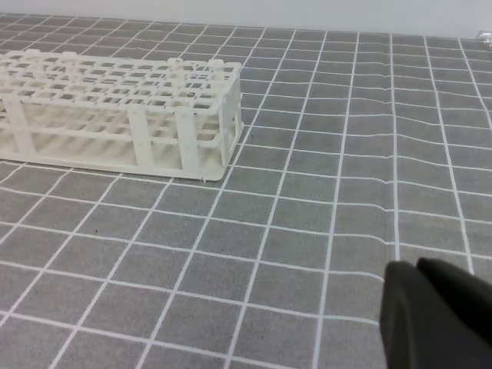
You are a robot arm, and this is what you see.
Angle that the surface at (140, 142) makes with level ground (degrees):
88
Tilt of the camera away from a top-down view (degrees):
55
